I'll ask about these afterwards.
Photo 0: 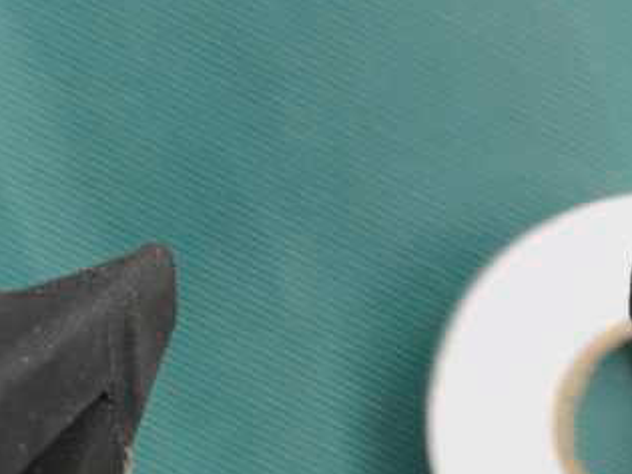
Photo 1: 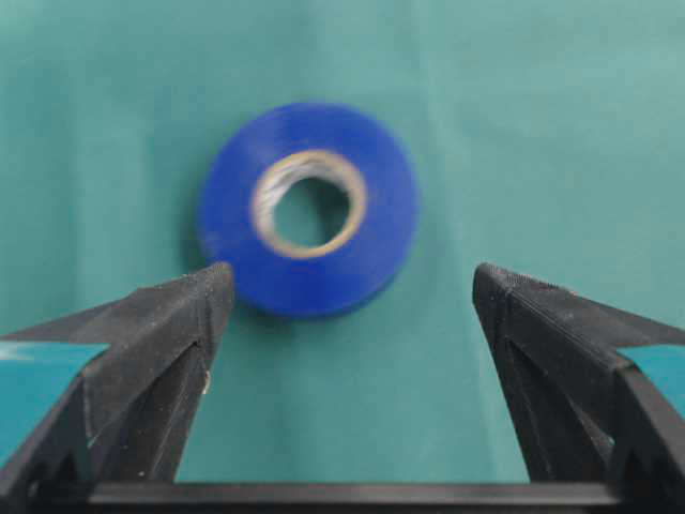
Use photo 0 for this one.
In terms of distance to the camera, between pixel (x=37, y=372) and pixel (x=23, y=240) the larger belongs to pixel (x=23, y=240).
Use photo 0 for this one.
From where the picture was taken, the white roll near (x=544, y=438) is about twenty-one centimetres away.
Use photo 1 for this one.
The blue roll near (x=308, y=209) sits twenty-four centimetres from the camera.
